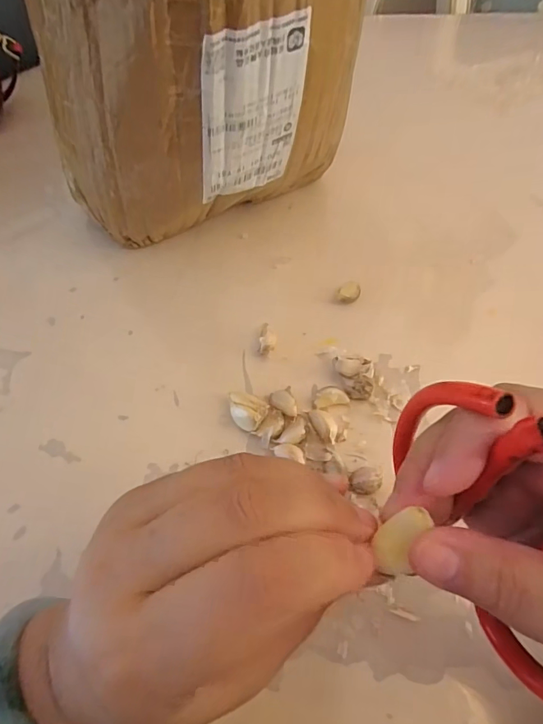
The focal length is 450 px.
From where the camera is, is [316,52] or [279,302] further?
[279,302]

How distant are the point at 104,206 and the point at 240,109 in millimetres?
135

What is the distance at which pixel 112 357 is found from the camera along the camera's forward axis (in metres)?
0.337

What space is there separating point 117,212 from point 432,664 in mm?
363

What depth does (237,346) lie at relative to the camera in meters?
0.344

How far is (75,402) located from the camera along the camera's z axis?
0.316m

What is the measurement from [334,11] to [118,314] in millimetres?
252

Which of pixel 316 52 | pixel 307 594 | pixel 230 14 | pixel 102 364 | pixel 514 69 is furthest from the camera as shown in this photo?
pixel 514 69

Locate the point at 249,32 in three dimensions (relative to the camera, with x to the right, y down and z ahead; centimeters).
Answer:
(-1.2, -17.6, 23.8)

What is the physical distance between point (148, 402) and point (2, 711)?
189 millimetres

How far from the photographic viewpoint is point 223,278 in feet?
1.250

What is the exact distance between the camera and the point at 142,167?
0.306m

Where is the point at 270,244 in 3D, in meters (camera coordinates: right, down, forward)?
(-0.001, -0.106, 0.402)

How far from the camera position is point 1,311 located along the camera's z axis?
14.16 inches

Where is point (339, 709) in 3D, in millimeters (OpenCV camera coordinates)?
(35, 177, 227)

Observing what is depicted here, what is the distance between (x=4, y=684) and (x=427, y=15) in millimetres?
996

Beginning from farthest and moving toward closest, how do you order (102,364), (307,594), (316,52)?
(102,364)
(316,52)
(307,594)

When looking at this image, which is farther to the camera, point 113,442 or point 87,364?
point 87,364

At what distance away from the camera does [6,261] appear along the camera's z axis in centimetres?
39.8

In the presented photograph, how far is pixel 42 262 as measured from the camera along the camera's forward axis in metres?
0.397

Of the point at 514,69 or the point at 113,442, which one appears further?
the point at 514,69

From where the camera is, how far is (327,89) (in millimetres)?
311
